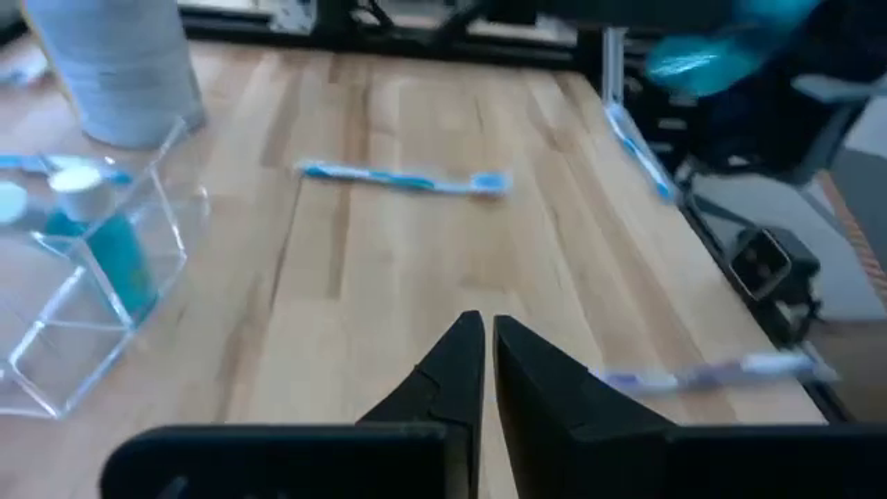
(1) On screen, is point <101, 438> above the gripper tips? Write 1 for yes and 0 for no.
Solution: 0
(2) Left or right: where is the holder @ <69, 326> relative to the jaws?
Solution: left
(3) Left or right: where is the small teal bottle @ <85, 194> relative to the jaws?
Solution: left
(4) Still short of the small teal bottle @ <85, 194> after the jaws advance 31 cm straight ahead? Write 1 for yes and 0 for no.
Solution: 0
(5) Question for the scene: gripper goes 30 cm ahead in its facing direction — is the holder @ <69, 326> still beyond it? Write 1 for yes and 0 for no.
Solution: 0
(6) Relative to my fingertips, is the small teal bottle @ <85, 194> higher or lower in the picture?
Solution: higher
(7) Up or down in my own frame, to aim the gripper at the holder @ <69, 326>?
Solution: down
